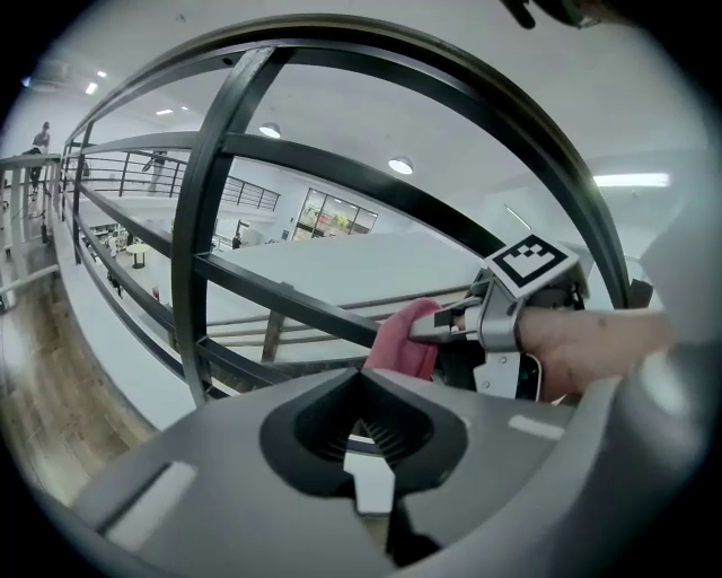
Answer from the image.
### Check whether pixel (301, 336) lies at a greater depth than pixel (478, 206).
no

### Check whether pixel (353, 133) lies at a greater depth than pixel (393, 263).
yes

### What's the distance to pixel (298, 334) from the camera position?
1.83 m

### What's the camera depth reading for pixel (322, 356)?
1.86 m

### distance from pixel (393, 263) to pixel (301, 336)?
1.27 m

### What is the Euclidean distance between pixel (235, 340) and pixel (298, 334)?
0.94 m

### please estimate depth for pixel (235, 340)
1.89 m

